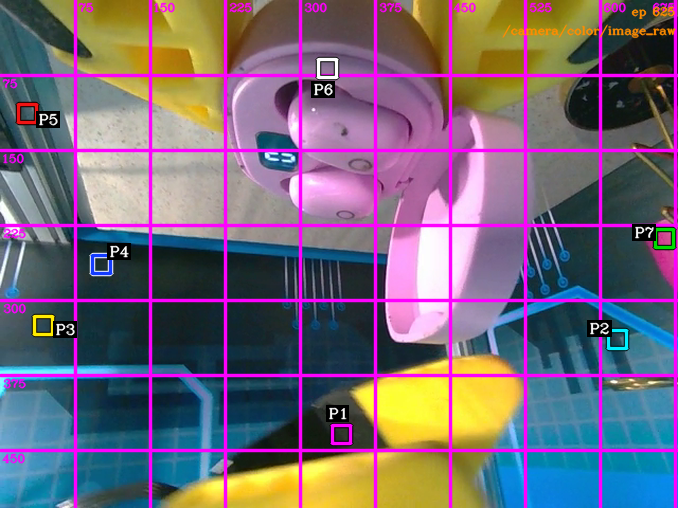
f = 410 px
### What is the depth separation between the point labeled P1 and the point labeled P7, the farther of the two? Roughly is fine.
About 0.25m.

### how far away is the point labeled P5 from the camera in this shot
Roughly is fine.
About 0.42m.

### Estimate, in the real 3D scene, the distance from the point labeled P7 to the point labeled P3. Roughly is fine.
About 0.82m.

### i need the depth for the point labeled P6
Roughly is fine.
About 0.06m.

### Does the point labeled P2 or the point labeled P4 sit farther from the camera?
The point labeled P4.

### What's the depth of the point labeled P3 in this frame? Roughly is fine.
About 0.62m.

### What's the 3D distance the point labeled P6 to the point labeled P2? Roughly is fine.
About 0.68m.

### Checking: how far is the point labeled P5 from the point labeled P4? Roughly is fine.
About 0.31m.

